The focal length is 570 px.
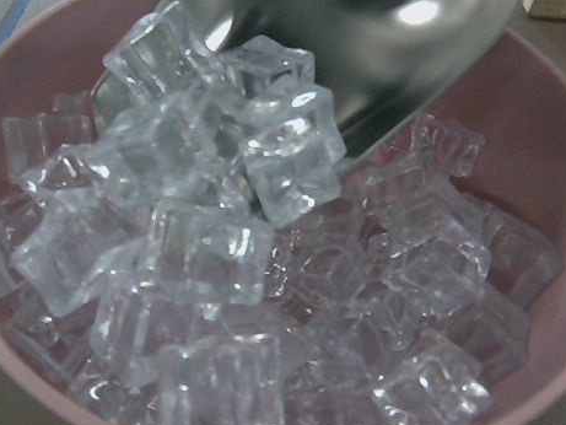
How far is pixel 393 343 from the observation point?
0.173m

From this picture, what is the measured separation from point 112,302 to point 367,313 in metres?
0.077

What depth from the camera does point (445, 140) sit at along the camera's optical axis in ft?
0.766

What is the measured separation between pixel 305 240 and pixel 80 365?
0.081m

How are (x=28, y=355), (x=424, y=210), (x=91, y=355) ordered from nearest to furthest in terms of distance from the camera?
1. (x=28, y=355)
2. (x=91, y=355)
3. (x=424, y=210)

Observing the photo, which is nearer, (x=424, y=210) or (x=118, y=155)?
(x=118, y=155)

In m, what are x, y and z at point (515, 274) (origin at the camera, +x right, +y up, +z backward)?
(0.074, -0.020, -0.189)

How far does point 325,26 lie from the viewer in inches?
7.43

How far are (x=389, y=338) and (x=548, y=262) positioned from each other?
0.185 ft

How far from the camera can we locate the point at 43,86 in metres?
0.203

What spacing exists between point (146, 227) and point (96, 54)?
0.088 meters

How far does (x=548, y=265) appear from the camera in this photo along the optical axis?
0.184 metres

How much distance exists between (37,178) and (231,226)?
0.070 metres

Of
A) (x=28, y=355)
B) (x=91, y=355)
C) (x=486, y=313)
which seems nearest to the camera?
(x=28, y=355)

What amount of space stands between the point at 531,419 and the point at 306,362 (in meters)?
0.060

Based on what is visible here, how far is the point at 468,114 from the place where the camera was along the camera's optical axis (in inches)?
9.20

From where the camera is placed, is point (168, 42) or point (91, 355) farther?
point (168, 42)

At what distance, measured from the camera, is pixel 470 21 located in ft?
0.574

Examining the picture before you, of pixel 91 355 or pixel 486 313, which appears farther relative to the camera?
pixel 486 313

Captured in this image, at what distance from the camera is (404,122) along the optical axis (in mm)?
171

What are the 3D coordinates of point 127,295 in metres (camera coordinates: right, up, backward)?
(-0.044, -0.023, -0.159)

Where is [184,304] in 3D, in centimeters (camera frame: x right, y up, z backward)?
(-2.8, -2.6, -16.3)

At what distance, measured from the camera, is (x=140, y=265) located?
16.4 cm
